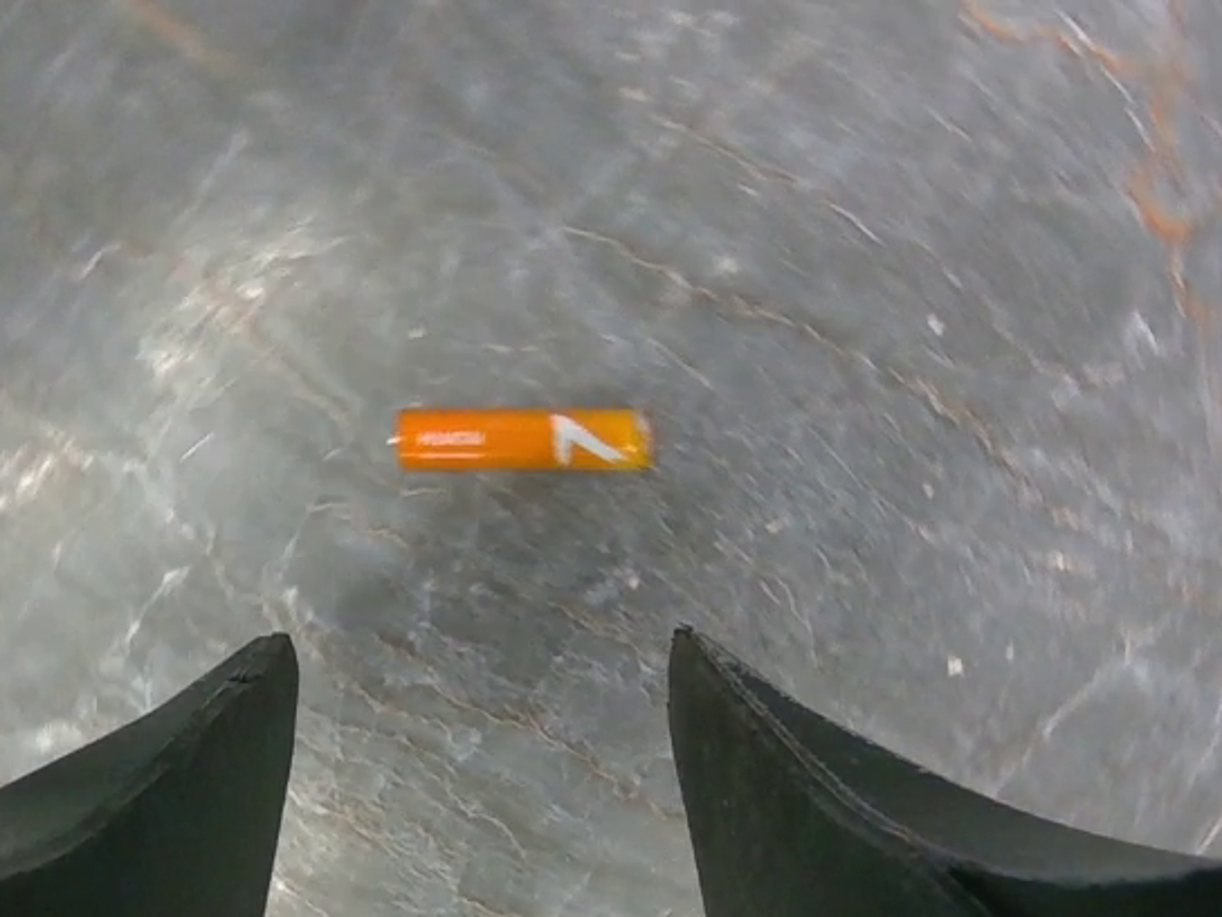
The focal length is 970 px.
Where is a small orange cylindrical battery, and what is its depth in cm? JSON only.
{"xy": [582, 439], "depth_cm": 16.2}
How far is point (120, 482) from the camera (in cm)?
16.6
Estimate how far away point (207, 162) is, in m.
0.16
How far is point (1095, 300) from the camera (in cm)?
17.4
